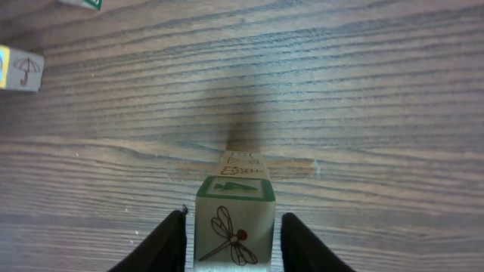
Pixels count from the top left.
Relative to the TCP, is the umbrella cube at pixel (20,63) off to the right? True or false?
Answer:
False
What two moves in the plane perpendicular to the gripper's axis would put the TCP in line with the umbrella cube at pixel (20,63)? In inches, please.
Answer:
Left: 6.6 in, then up: 1.7 in
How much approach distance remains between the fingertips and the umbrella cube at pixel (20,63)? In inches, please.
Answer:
4.7 in
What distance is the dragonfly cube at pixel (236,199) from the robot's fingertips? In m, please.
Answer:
0.014 m
